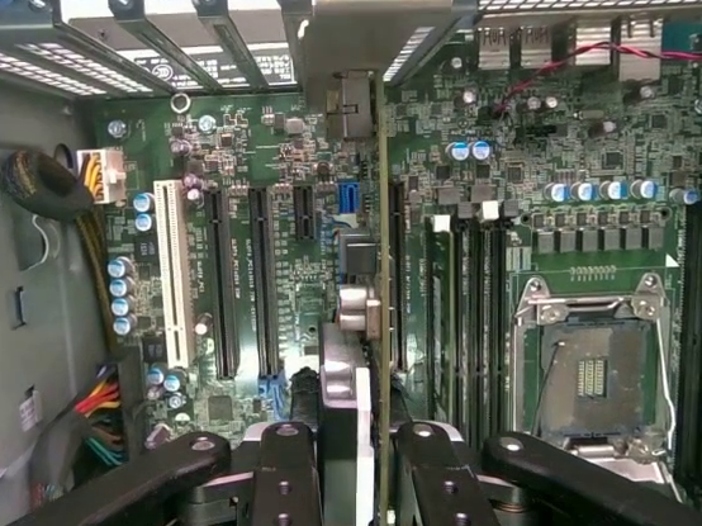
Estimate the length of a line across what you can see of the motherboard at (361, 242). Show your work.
Real size ≈ 27.3 cm
Endpoints: (108, 236), (684, 250)
Size in the image = sqrt((684 - 108)^2 + (250 - 236)^2) = 576 px
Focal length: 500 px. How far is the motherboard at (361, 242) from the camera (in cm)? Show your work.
Depth = focal length * real size / size in the image = 500 * 27.3 / 576 = 23.7 cm
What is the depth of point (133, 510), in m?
0.081
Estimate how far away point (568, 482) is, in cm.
8.6
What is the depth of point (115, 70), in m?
0.170
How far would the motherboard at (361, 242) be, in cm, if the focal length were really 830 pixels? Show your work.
Depth = focal length * real size / size in the image = 830 * 27.3 / 576 = 39.3 cm
